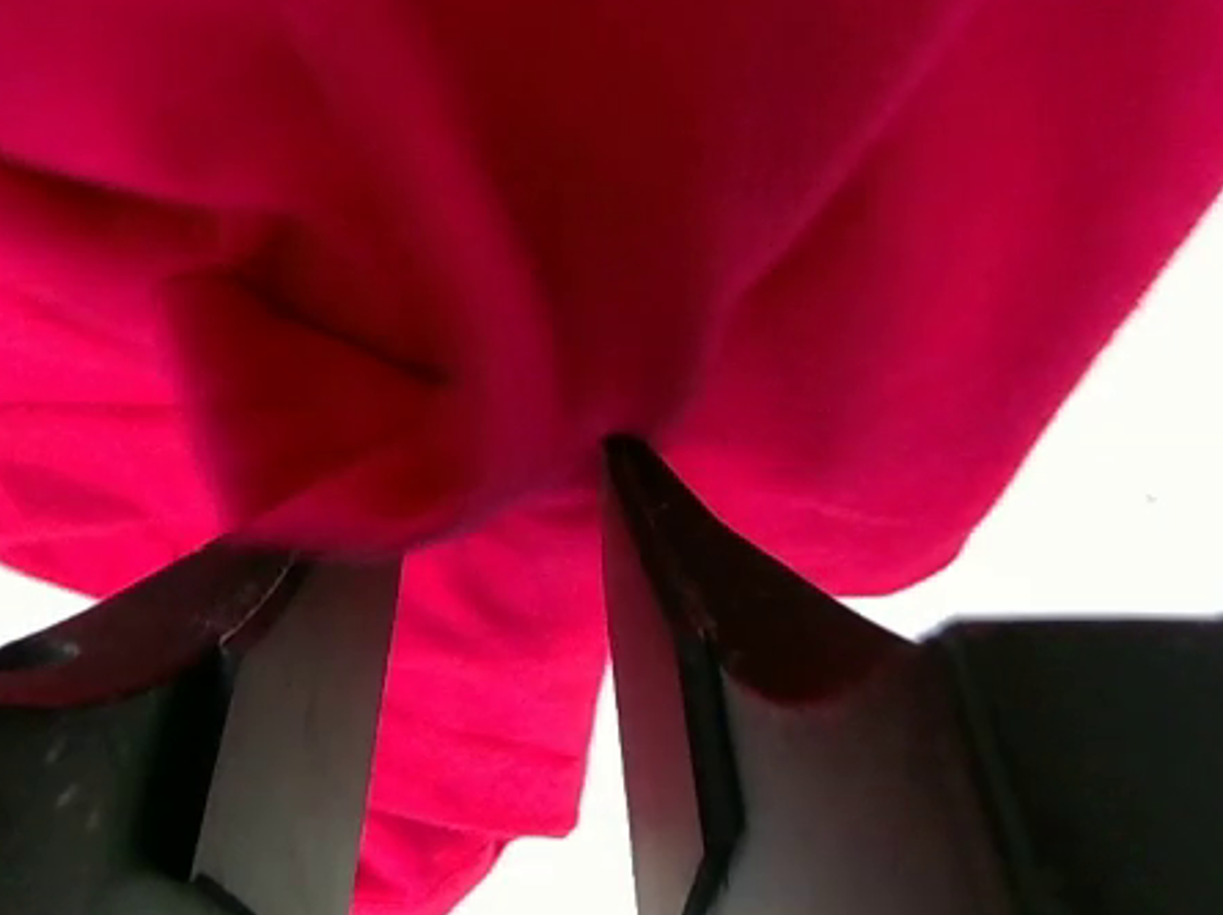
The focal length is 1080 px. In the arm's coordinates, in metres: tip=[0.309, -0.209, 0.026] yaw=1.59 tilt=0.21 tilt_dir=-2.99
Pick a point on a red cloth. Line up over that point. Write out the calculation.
Red cloth: at (311, 92)
Spot straight below the gripper: (502, 453)
Gap right in the image ≈ -0.019 m
Gap up in the image ≈ 0.055 m
Image right, in the arm's axes = (cos(yaw), sin(yaw)) = (cos(1.59), sin(1.59)) = (-0.019, 1.000)
Image up, in the arm's axes = (-sin(yaw), cos(yaw)) = (-1.000, -0.019)
Move = gap right × image right + gap up × image up = -0.019 × (-0.019, 1.000) + 0.055 × (-1.000, -0.019) = (-0.055, -0.020) m
New position = tip + move = (0.309, -0.209) + (-0.055, -0.020) = (0.254, -0.229) m
Distance to move = √((-0.055)² + (-0.020)²) = 0.059 m
Already lined up (within 0.02 m)? 0.059 ≥ 0.02, so no
